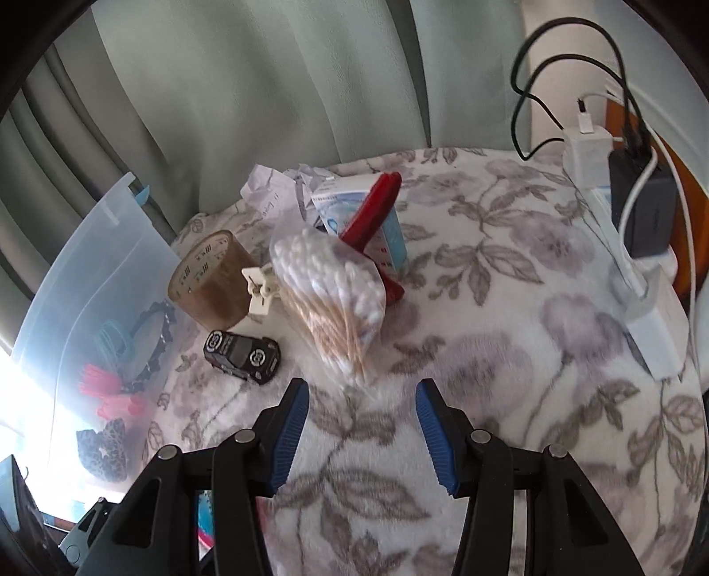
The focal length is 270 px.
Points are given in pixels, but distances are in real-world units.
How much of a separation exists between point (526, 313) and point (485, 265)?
0.156 feet

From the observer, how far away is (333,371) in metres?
0.153

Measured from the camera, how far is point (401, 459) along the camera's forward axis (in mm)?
125

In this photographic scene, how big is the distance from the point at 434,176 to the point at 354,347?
21.8cm

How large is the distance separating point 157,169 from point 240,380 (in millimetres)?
395

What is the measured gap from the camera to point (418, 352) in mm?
156

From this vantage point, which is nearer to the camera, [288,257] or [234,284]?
[288,257]

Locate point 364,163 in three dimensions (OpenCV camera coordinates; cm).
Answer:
(0.7, -18.0, 29.6)

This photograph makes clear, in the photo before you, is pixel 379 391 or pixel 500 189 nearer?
pixel 379 391

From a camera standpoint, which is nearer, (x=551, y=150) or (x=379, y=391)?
(x=379, y=391)

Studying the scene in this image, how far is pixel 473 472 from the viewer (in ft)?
0.208

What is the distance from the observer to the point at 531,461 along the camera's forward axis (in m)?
0.064

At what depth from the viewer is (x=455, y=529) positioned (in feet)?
0.308

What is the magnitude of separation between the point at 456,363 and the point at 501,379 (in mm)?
28

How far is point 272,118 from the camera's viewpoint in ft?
0.851

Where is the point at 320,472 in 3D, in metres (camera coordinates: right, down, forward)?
(-0.022, 0.091, 0.133)

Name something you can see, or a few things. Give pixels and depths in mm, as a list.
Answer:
- swab bag (330,293): 119 mm
- blanket (510,355): 136 mm
- toy car (242,355): 177 mm

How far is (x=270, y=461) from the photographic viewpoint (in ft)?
0.222
